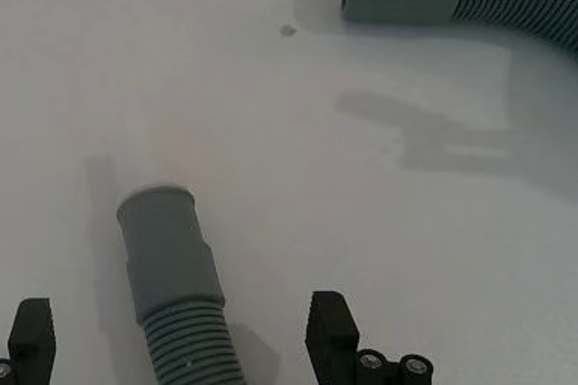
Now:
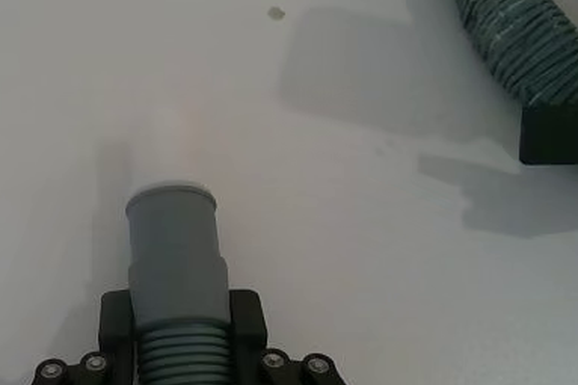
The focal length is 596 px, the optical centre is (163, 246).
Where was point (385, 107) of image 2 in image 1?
[391, 110]
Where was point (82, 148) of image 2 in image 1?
[119, 162]
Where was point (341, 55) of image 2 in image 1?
[348, 65]
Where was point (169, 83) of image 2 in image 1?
[194, 100]
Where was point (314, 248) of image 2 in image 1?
[330, 239]
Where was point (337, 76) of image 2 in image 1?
[345, 84]
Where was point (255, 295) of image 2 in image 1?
moved
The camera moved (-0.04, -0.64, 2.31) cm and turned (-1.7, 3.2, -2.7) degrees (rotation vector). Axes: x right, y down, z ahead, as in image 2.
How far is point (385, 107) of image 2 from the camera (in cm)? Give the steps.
Same point in image 1: (391, 110)
Lens distortion: small
Without the rotation = (391, 110) rotated by (1.7, -3.2, 2.7) degrees = (361, 104)
Parallax in x = 361 - 385 = -24 px
Pixels from centre = 361 - 163 = 198 px
Depth = (focal length × move right - pixels from centre × move ahead) / parallax = (596 × (-0.04) - 198 × 2.31) / (-24) = (-23.84 - 457.38) / (-24) = -481.22 / (-24) = 20.1 cm
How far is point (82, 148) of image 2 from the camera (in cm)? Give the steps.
Same point in image 1: (119, 162)
Lens distortion: small
Without the rotation = (119, 162) rotated by (1.7, -3.2, 2.7) degrees = (90, 141)
Parallax in x = 90 - 82 = 8 px, too small to triangulate
Depth by eye ≈ 19.6 cm
